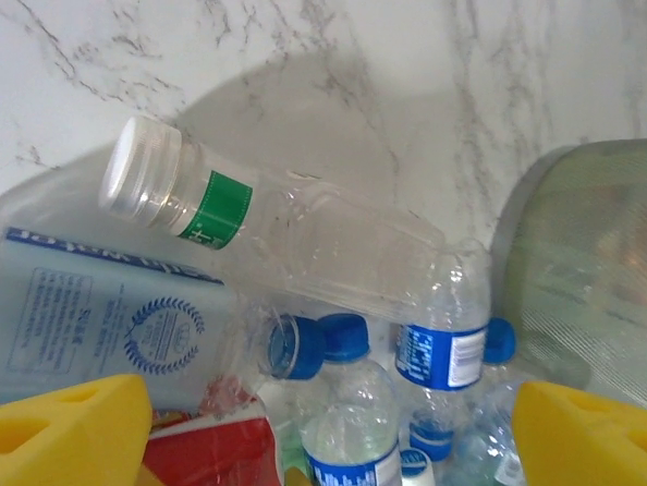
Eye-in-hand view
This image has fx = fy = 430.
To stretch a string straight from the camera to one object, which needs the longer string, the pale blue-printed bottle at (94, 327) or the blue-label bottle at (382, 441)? The blue-label bottle
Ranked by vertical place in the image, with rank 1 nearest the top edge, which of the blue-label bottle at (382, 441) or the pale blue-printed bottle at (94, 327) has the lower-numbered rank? The pale blue-printed bottle
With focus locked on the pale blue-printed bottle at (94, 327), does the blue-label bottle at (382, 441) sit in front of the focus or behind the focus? Behind the focus
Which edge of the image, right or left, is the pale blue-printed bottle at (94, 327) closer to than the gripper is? Left
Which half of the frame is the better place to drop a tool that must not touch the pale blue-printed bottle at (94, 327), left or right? Right
